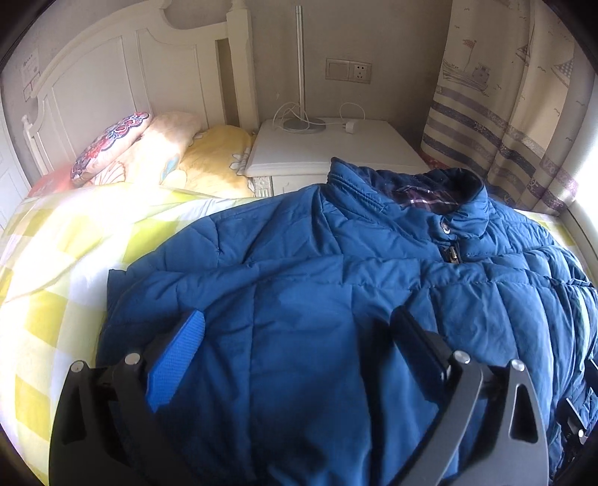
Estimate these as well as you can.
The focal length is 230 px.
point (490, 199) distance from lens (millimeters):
218
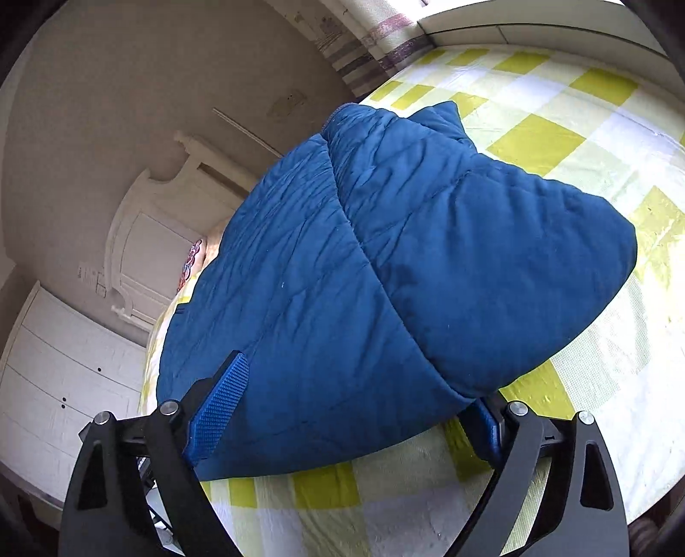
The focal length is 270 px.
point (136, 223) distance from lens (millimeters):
1133
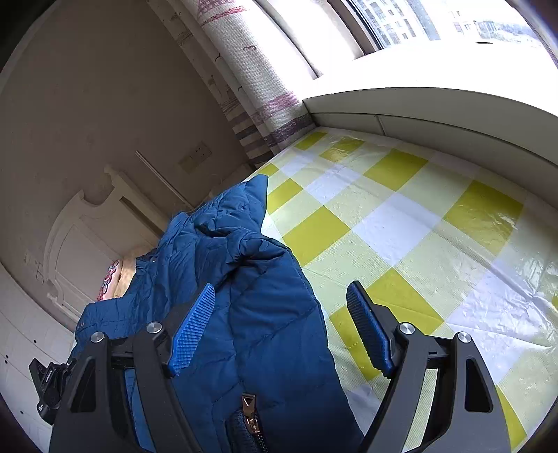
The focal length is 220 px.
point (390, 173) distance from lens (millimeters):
200
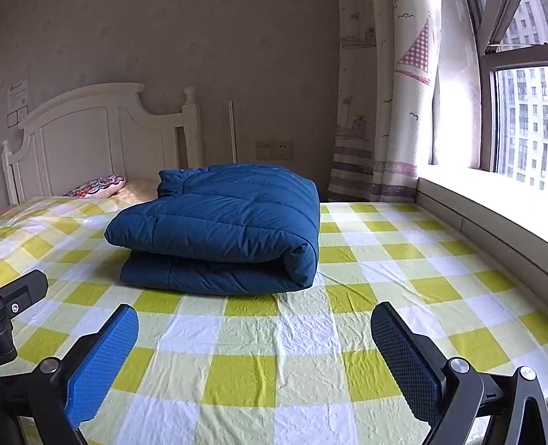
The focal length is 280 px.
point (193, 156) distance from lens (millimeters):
1299
